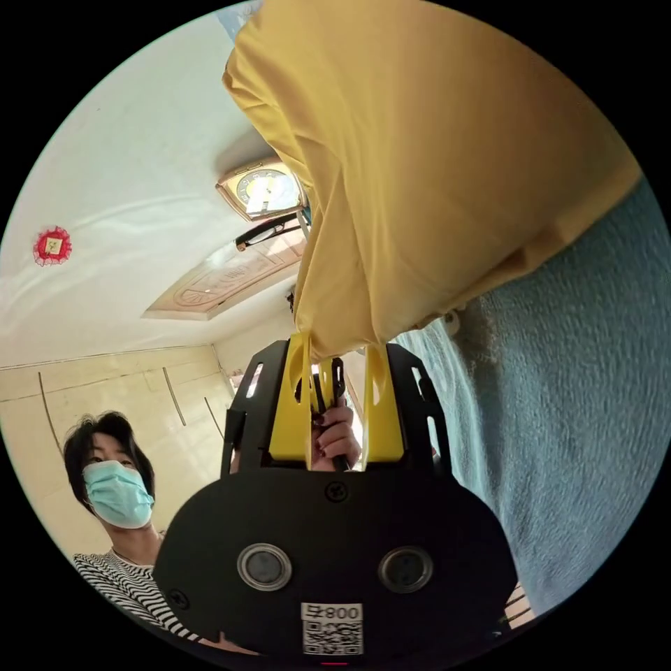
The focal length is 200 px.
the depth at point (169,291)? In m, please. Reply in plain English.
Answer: In camera coordinates, point (169,291) has a depth of 1.263 metres.
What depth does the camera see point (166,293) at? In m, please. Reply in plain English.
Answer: In camera coordinates, point (166,293) has a depth of 1.261 metres.
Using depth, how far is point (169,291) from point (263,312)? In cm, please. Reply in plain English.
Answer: The actual distance between point (169,291) and point (263,312) is close to 167.5 centimetres.
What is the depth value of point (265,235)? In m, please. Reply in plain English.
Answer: From the lens, point (265,235) is about 1.121 metres away.
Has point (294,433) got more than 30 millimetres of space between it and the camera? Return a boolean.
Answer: True
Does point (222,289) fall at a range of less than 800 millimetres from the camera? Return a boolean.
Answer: False
